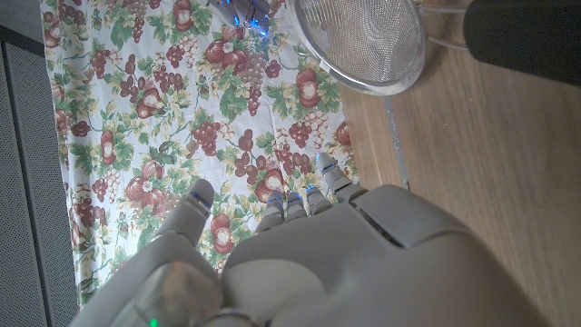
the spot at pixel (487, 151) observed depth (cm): 13.3
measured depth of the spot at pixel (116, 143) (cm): 59.0
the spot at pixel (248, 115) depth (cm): 54.7
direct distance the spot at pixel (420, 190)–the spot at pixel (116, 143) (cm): 74.3
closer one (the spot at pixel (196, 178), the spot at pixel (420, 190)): spot at pixel (420, 190)
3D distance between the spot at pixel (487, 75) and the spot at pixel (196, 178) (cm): 56.7
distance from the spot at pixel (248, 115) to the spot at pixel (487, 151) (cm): 49.0
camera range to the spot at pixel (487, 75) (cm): 12.1
